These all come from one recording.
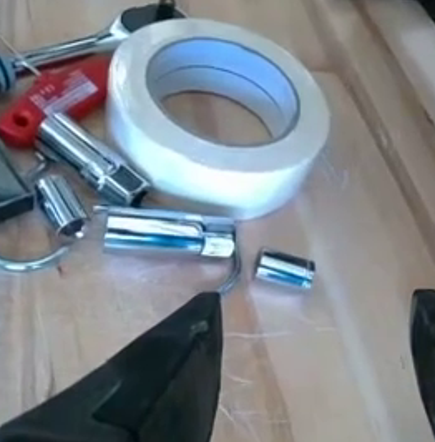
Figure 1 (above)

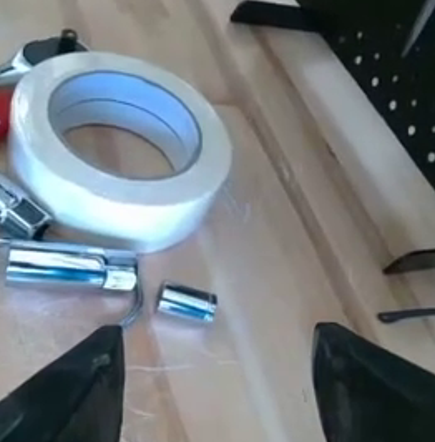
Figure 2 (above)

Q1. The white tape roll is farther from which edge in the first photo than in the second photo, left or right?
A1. left

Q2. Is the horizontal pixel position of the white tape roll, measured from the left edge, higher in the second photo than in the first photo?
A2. no

